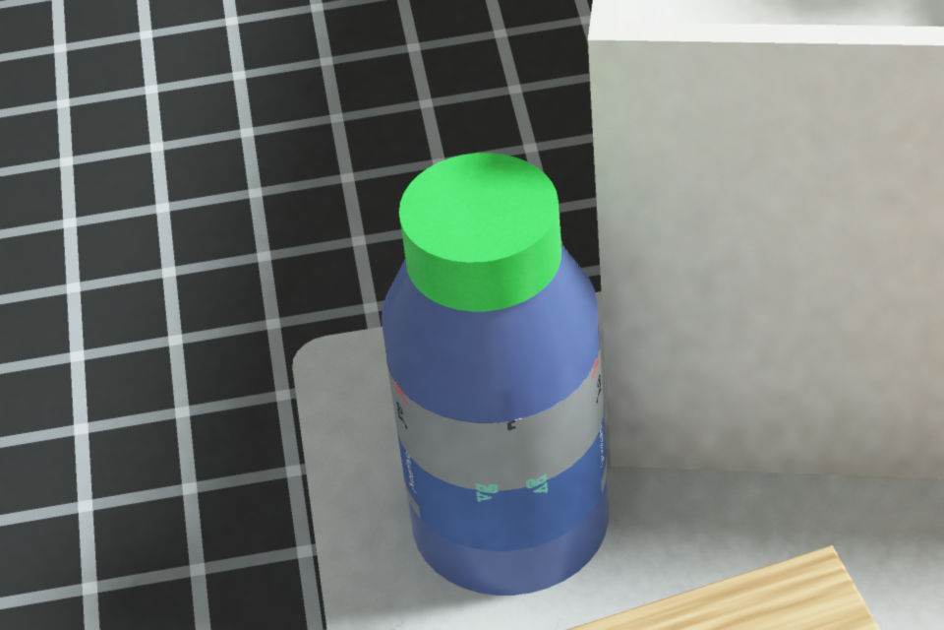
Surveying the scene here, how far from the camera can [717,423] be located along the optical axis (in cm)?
50.9

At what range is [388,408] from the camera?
540mm

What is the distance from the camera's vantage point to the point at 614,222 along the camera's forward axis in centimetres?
47.0

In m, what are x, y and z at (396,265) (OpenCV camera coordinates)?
(-0.018, -0.012, 0.575)

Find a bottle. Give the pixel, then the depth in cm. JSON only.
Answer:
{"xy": [496, 379], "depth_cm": 45.4}

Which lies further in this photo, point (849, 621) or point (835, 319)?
point (835, 319)

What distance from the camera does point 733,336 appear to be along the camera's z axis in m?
0.489

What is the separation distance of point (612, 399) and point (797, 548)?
0.050m

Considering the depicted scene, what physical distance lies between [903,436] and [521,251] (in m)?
0.111

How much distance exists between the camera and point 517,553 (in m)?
0.491

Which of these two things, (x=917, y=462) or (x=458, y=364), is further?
(x=917, y=462)

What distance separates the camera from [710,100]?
0.445m

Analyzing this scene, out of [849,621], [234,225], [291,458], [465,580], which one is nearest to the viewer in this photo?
[849,621]

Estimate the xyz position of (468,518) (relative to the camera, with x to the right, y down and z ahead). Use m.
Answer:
(-0.001, 0.041, 0.484)

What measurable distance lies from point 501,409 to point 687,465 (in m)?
0.075

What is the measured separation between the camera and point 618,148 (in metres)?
0.456

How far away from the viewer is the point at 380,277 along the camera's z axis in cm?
57.2

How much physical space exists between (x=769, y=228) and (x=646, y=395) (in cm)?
5.6
